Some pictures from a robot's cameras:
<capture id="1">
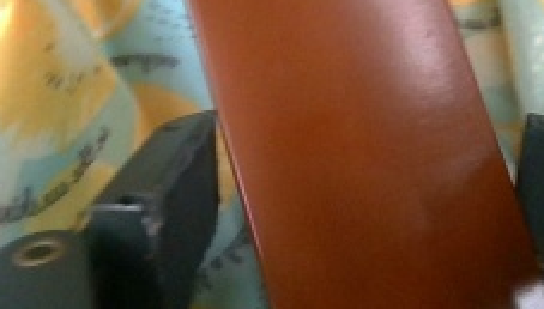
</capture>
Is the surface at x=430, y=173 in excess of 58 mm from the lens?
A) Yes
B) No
A
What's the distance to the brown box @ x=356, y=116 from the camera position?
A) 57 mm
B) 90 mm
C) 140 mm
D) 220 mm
B
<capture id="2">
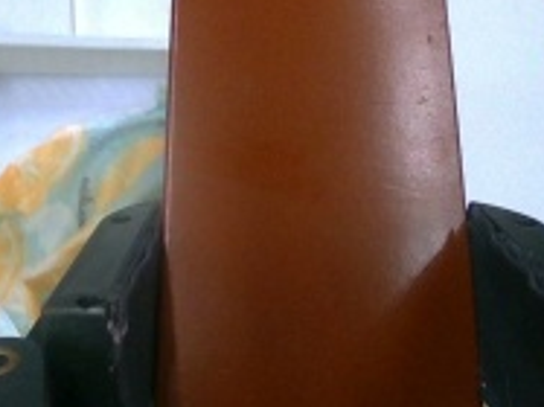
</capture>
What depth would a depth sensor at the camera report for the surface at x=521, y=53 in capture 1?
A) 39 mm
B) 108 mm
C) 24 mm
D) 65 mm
B
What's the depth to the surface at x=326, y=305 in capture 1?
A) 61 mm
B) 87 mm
B
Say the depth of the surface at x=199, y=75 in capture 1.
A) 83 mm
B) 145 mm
B
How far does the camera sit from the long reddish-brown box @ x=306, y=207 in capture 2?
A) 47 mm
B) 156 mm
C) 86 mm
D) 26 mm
C
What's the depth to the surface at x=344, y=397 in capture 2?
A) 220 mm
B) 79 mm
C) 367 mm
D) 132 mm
B
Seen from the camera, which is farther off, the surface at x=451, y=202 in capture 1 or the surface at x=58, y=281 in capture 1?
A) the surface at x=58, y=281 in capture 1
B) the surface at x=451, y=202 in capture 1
B
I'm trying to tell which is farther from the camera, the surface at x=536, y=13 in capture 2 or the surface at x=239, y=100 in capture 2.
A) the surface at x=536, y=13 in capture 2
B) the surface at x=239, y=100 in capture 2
A
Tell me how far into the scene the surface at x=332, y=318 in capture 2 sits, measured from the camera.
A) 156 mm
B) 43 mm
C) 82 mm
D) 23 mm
C
